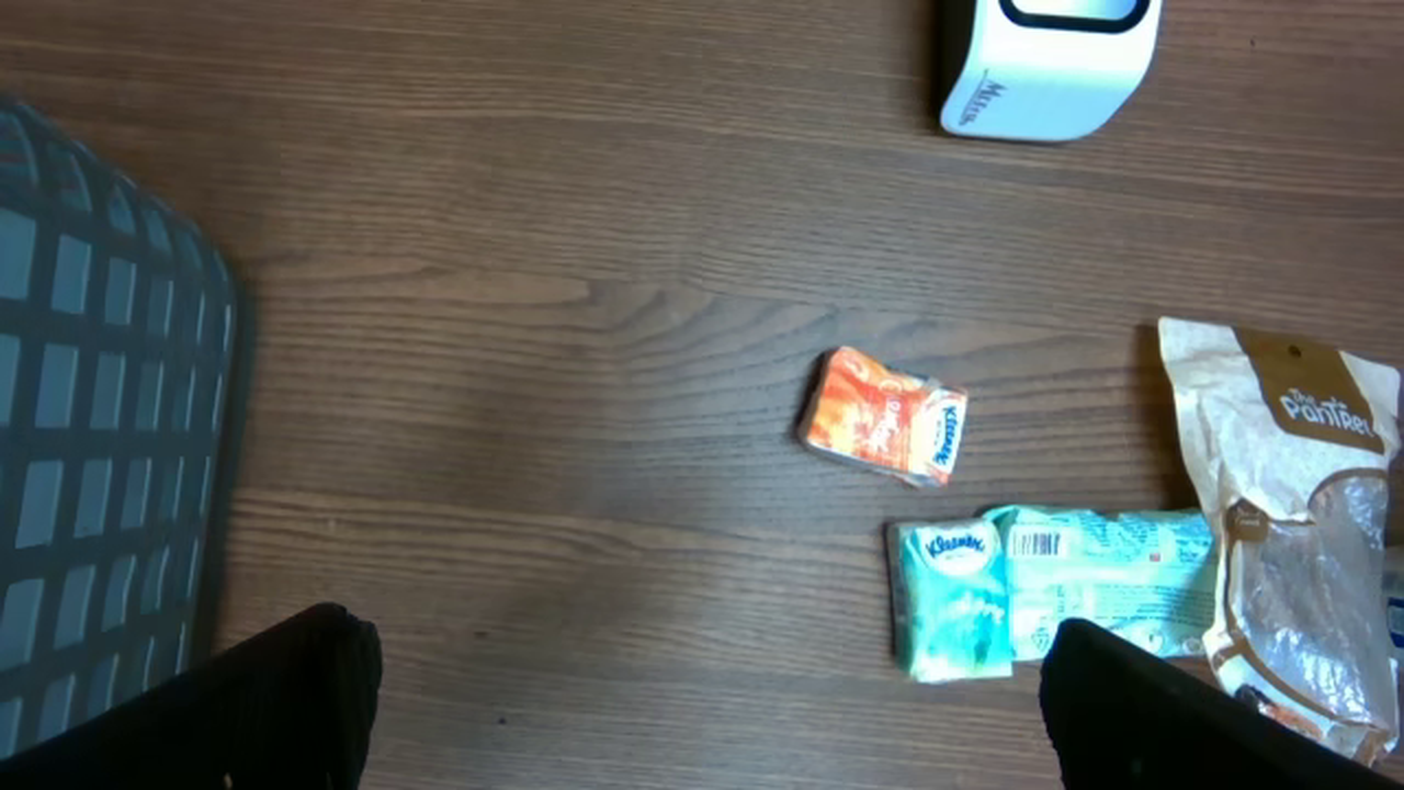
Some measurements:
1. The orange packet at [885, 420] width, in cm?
Approximately 4.8 cm.
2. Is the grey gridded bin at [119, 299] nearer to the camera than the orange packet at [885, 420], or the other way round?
Closer: the grey gridded bin
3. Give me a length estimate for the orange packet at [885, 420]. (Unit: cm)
around 7.5 cm
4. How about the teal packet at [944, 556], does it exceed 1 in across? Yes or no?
Yes.
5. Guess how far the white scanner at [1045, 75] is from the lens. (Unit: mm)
Looks like 341 mm.
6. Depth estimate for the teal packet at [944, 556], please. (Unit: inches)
13.6 in.
